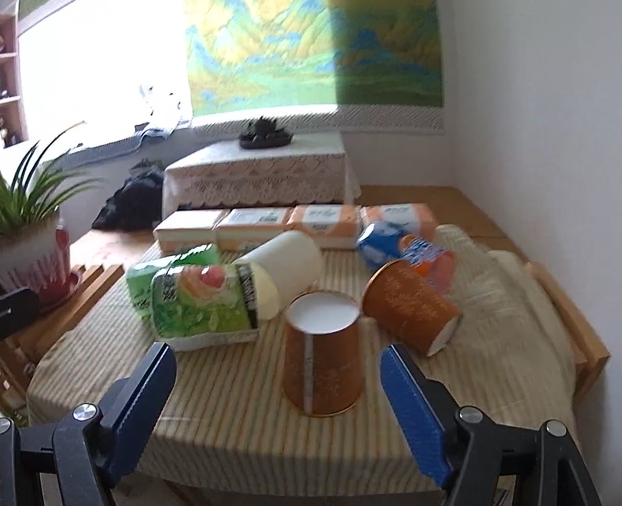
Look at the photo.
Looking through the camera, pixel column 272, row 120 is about 4.4 feet away.
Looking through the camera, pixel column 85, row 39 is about 6.0 feet away.
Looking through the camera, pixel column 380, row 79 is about 5.1 feet away.
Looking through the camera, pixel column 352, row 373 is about 0.8 feet away.
